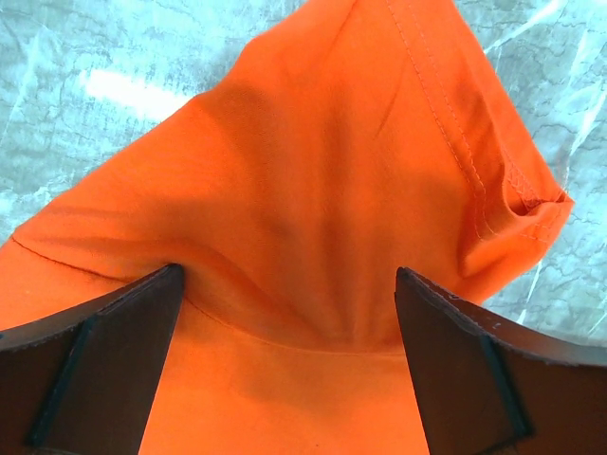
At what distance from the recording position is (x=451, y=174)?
15.5 centimetres

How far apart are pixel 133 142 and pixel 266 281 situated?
0.07 metres

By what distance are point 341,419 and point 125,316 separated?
0.12 meters

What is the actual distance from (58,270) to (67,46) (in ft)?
0.26

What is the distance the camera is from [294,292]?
0.15m

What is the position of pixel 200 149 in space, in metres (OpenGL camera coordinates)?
(-0.037, 0.030, -0.136)

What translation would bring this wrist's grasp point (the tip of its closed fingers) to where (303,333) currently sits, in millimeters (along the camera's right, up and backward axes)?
(7, -27, -13)

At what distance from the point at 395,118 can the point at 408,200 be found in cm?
3.4

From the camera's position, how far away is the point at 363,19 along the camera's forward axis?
136 millimetres

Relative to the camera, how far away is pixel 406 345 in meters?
0.13

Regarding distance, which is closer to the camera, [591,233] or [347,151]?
[347,151]

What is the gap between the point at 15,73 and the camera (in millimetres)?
125

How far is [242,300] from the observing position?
0.15 metres

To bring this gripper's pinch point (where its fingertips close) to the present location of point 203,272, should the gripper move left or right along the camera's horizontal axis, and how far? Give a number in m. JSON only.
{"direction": "left", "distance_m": 0.033}

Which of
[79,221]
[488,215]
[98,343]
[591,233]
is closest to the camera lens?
[98,343]

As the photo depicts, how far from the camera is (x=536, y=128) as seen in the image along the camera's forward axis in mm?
159

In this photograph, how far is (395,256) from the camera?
15.9cm

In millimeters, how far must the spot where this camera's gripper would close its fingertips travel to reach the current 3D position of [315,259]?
13

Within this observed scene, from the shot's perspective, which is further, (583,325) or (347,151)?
(583,325)

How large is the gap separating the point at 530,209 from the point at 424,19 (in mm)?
91

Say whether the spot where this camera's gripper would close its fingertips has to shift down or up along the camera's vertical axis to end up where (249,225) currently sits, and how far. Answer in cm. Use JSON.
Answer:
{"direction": "up", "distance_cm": 2.0}

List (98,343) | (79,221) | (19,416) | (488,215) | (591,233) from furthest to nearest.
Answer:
(591,233) > (488,215) > (79,221) > (98,343) > (19,416)

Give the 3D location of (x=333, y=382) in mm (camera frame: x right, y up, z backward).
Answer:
(15, -71, -172)

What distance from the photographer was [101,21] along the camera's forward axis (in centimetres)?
12.5

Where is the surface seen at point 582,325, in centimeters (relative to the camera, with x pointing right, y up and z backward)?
(14.8, -5.1, -19.4)

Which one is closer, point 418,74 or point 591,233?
point 418,74

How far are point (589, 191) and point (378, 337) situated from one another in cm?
12.0
